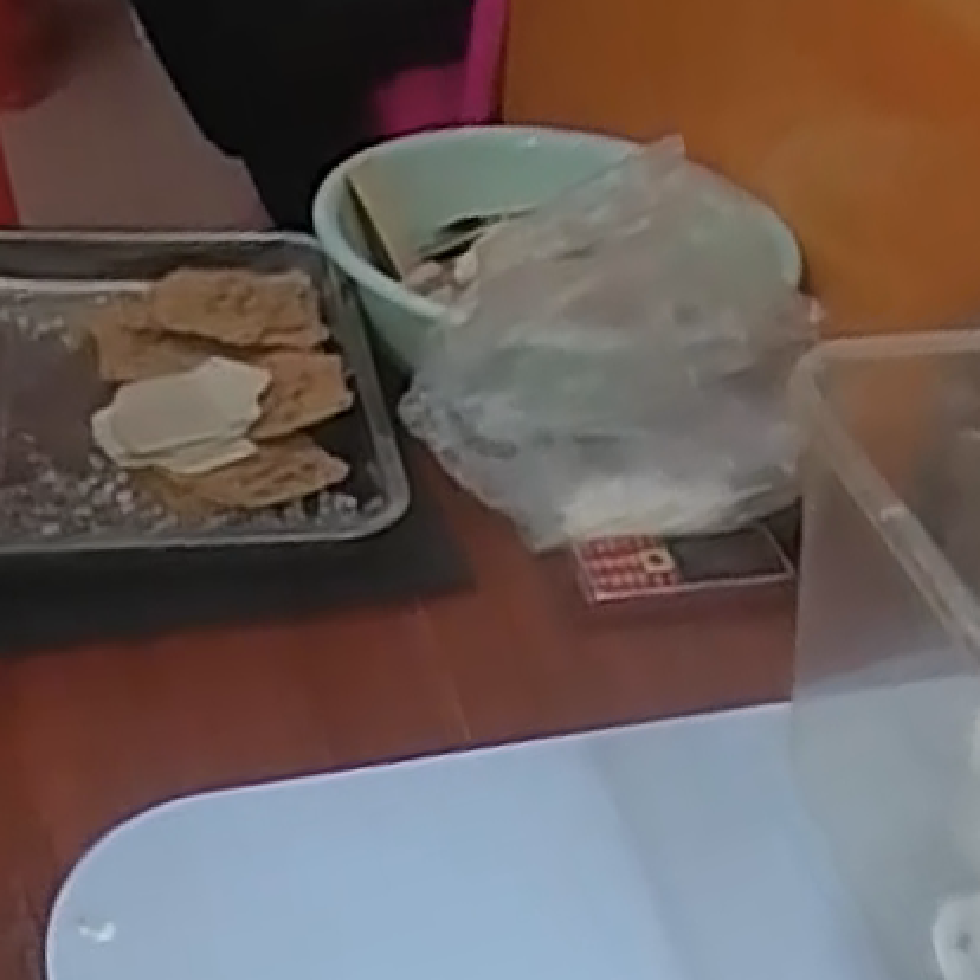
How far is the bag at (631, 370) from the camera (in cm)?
86.7
